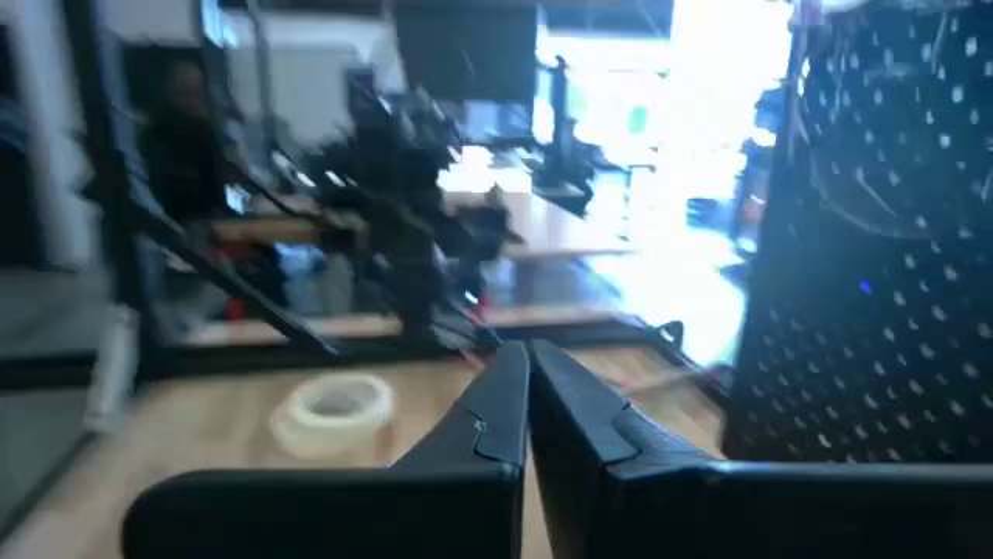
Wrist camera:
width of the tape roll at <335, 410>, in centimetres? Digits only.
12.8
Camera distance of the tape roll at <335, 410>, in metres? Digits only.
0.577
